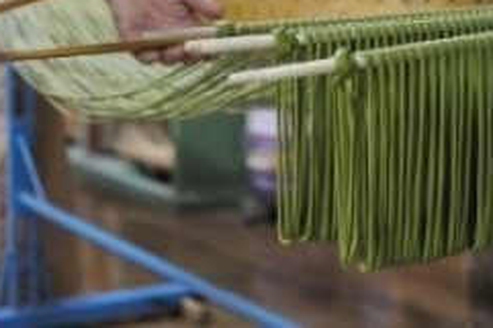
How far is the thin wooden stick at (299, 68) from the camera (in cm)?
73.5
